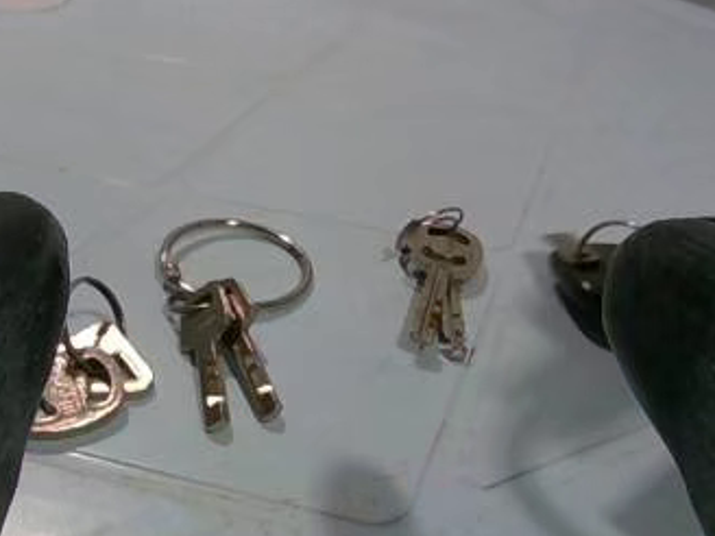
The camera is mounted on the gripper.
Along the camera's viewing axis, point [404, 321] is 23.4cm out.
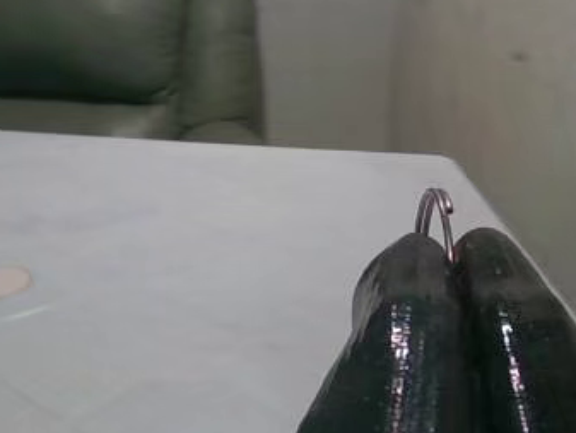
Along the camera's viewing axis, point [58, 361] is 38.4cm out.
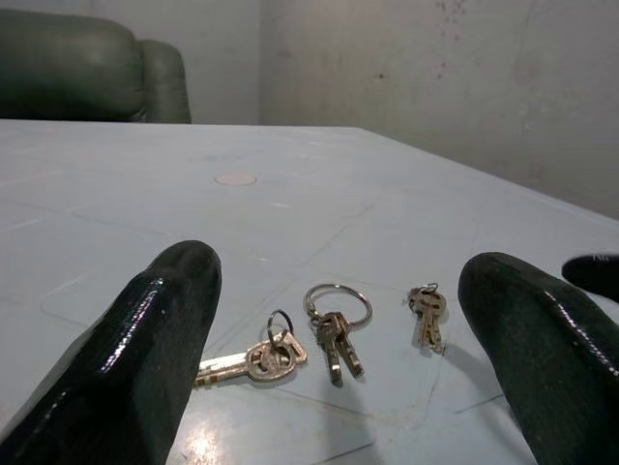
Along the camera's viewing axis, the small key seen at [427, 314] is 24.3cm out.
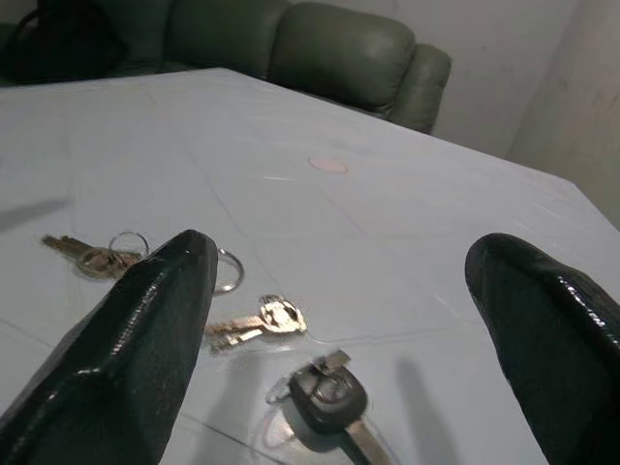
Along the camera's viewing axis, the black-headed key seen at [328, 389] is 17.6cm out.
